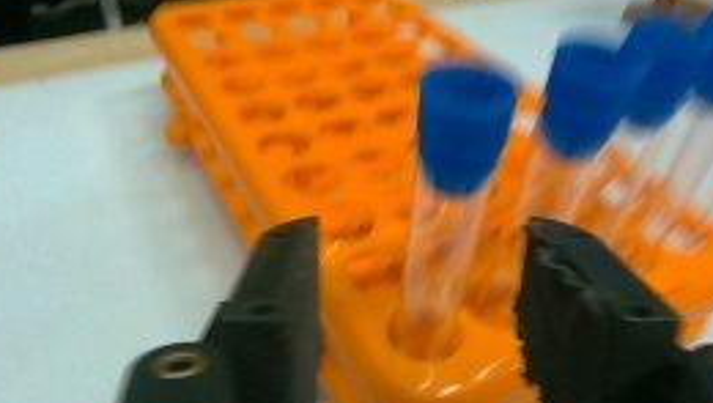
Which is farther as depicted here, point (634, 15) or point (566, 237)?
point (634, 15)

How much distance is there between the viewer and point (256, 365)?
0.075m

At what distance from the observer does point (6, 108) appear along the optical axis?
0.312 meters

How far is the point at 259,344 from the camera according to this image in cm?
7.5

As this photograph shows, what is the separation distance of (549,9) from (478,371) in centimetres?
37.4

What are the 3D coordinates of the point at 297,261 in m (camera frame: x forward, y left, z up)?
(0.092, 0.009, -0.010)

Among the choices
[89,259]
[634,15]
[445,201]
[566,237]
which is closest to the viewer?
[566,237]

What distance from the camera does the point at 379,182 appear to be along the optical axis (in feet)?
0.629

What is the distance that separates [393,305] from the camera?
0.491ft

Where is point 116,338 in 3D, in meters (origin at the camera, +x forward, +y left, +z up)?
(0.199, 0.081, -0.047)

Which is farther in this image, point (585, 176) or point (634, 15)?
point (634, 15)

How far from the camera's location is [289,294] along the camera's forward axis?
0.269 feet

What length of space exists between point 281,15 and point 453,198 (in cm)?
20.8

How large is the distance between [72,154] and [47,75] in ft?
0.424

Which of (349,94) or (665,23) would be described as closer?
(665,23)

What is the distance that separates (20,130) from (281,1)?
5.61 inches

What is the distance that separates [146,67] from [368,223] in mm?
229

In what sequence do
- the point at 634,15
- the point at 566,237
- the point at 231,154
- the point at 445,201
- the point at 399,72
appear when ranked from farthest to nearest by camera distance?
the point at 634,15 > the point at 399,72 > the point at 231,154 > the point at 445,201 > the point at 566,237

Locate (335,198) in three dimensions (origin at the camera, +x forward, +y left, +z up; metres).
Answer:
(0.183, 0.006, 0.000)

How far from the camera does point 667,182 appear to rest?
0.151 m

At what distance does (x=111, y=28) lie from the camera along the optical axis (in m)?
1.578

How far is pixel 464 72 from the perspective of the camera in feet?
0.296

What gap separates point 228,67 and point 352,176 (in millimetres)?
99
